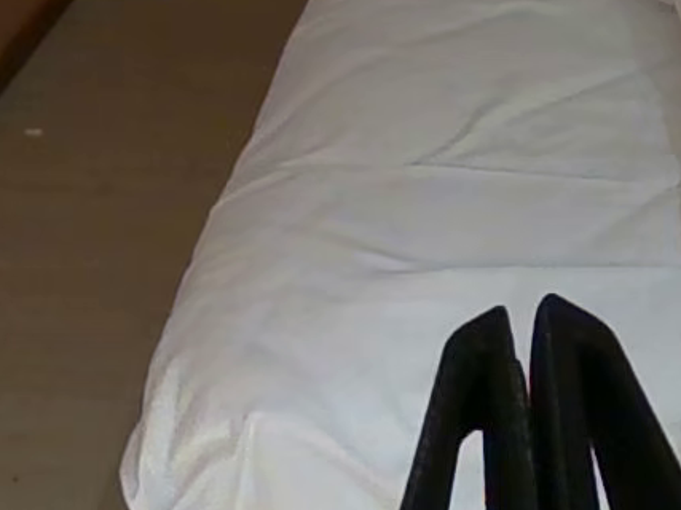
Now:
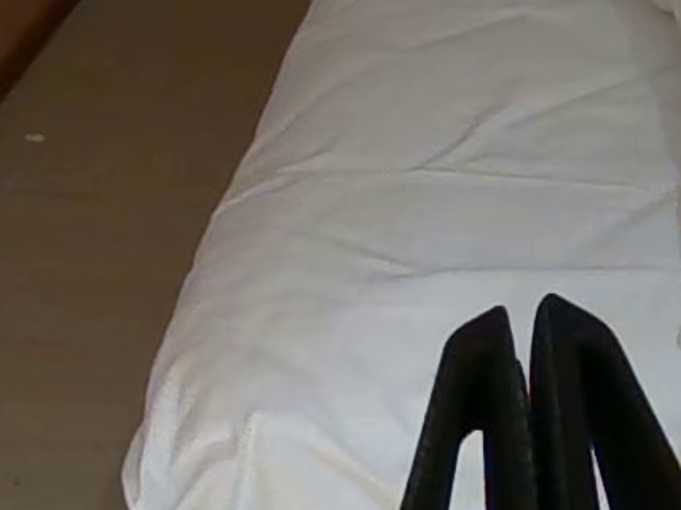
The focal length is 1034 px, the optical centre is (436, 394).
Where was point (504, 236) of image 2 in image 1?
[505, 232]
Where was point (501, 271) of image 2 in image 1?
[502, 268]
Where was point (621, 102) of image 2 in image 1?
[623, 97]
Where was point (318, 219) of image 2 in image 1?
[318, 214]
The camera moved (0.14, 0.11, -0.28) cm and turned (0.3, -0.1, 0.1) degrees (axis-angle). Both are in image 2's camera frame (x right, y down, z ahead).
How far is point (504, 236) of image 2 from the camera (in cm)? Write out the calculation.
Match in image 1: (505, 232)
Lens distortion: small
Without the rotation = (505, 232) rotated by (-0.3, 0.1, -0.1) degrees = (506, 237)
Disparity in x = 506 - 504 = 2 px, too small to triangulate
Estimated depth ≈ 47.1 cm
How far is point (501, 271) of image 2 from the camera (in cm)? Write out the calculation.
Match in image 1: (502, 268)
Lens distortion: small
Without the rotation = (502, 268) rotated by (-0.3, 0.1, -0.1) degrees = (504, 273)
Disparity in x = 504 - 501 = 3 px, too small to triangulate
Estimated depth ≈ 45.4 cm
